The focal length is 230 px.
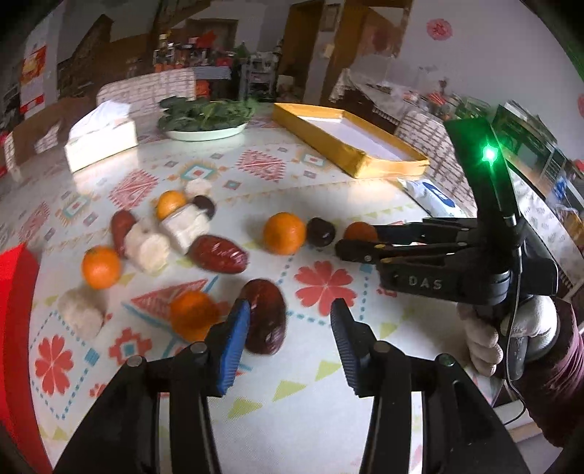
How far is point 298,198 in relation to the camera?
0.862ft

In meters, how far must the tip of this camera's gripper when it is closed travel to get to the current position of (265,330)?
0.022

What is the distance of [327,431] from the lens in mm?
103

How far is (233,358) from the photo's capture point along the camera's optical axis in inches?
3.25

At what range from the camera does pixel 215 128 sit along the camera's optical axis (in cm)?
33.0

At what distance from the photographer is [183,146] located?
0.322 meters

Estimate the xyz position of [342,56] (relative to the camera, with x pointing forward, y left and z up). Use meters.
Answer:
(1.902, -0.611, 2.253)

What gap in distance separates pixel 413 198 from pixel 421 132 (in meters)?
0.450

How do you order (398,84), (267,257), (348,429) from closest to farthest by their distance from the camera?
(348,429) < (267,257) < (398,84)

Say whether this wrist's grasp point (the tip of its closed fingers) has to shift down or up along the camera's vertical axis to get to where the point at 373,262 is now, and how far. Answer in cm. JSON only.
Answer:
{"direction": "up", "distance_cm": 2.2}

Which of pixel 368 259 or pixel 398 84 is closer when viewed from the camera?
pixel 368 259

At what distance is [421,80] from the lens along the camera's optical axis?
1.137 metres

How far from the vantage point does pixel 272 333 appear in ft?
0.411

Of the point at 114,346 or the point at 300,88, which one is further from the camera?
the point at 300,88

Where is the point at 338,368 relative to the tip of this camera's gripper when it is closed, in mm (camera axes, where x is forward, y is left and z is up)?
(5, -33, -49)

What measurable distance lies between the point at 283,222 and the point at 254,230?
4.6 centimetres

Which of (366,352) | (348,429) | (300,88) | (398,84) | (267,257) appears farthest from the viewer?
(300,88)

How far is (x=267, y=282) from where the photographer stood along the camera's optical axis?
0.474ft

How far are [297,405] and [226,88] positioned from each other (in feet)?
12.961

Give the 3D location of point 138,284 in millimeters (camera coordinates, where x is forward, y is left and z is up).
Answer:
(148, 122, -31)

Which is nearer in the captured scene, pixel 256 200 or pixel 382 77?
pixel 256 200

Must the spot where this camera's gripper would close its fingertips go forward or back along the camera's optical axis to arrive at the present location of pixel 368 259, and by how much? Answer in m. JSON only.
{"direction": "forward", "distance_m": 0.035}

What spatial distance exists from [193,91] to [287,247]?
882 millimetres

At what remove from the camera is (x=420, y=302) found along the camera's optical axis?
7.30 inches

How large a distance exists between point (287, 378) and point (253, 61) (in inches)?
162.70

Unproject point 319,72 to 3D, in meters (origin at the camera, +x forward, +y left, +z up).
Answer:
(2.244, -0.377, 2.242)

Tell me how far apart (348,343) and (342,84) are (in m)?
1.966
